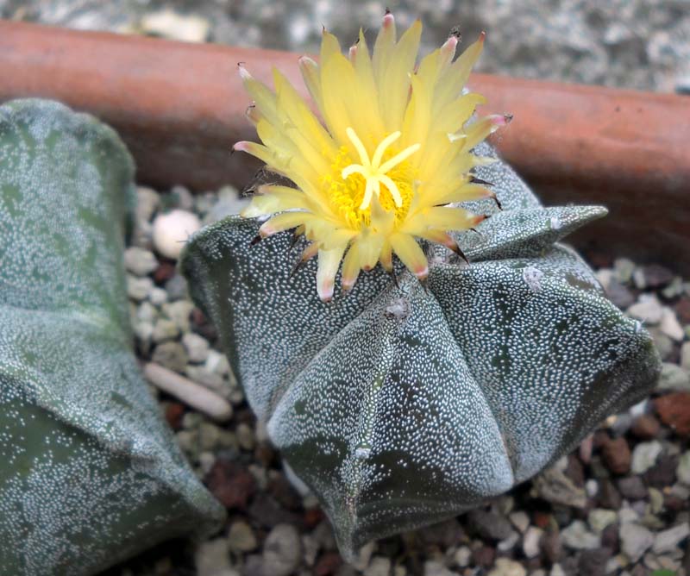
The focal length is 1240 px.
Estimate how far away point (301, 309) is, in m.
0.242
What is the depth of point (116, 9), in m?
0.360
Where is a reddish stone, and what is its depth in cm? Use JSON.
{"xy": [231, 484], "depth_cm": 28.8}
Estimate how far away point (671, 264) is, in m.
0.313
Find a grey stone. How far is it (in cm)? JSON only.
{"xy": [559, 489], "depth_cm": 28.5}
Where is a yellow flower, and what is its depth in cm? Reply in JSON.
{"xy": [369, 153], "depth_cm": 22.7}
